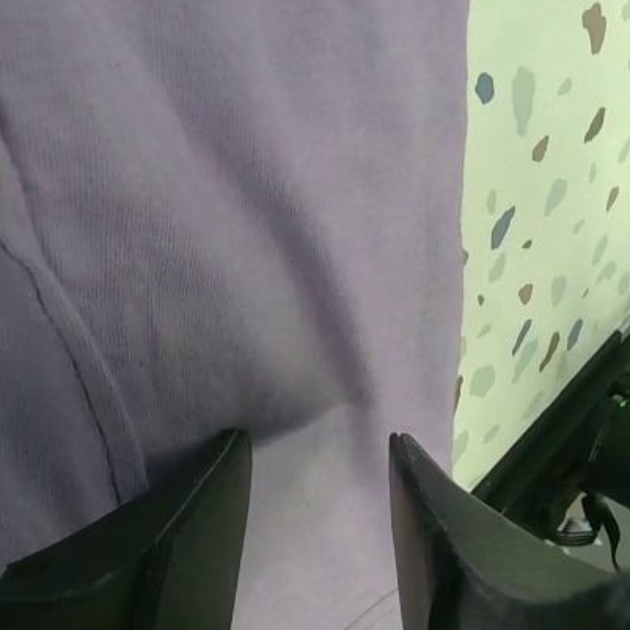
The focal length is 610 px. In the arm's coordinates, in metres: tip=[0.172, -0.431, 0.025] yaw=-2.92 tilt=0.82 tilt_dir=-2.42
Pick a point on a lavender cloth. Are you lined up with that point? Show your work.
Lavender cloth: at (150, 190)
Going straight down, the gripper lands at: (291, 425)
Error right in the image ≈ -0.031 m
Error up in the image ≈ 0.065 m
Image right, in the arm's axes = (cos(yaw), sin(yaw)) = (cos(-2.92), sin(-2.92)) = (-0.976, -0.220)
Image up, in the arm's axes = (-sin(yaw), cos(yaw)) = (0.220, -0.976)
Move = error right × image right + error up × image up = -0.031 × (-0.976, -0.220) + 0.065 × (0.220, -0.976) = (0.045, -0.057) m
Goal = tip + move = (0.172, -0.431) + (0.045, -0.057) = (0.217, -0.488) m
Length of the move = √(0.045² + (-0.057)²) = 0.073 m
Lined up (within 0.02 m)? 0.073 ≥ 0.02, so no
